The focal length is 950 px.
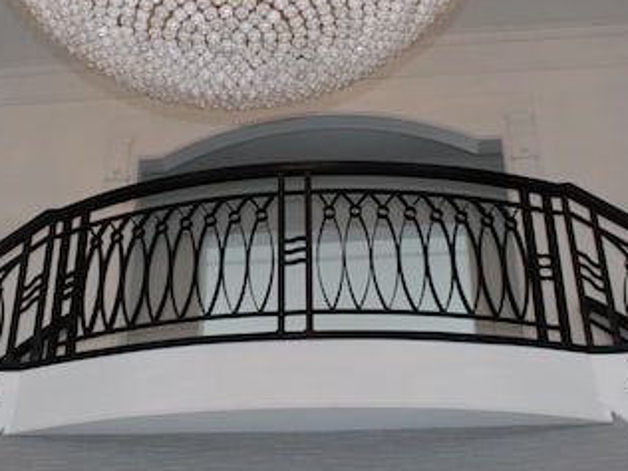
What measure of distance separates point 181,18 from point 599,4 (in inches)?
195

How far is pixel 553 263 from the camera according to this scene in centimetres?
491

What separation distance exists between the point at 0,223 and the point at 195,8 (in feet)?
15.0

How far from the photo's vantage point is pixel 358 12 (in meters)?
2.95

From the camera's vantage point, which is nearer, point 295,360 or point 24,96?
point 295,360

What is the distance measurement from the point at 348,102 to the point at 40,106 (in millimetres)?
2439

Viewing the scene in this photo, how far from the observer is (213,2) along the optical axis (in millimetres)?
2797

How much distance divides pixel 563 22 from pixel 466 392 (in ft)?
12.8

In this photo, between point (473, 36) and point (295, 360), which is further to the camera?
point (473, 36)

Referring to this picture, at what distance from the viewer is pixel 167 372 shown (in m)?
4.34

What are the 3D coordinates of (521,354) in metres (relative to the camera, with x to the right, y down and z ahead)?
(0.92, 0.53, 4.42)

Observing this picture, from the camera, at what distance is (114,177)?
6.98m

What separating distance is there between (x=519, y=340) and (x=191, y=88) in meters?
2.05

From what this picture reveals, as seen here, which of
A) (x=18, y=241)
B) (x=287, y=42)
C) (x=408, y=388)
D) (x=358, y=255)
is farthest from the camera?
(x=358, y=255)

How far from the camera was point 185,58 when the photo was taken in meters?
3.05

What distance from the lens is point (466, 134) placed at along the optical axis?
699 centimetres

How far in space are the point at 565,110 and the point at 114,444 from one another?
163 inches

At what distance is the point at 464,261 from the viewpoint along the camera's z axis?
8962mm

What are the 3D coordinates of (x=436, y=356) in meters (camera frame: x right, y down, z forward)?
(0.53, 0.53, 4.34)

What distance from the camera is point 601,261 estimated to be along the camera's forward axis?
196 inches

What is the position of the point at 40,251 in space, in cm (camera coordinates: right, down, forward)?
(-191, 11, 651)

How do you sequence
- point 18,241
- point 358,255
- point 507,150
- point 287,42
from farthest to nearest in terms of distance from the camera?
1. point 358,255
2. point 507,150
3. point 18,241
4. point 287,42
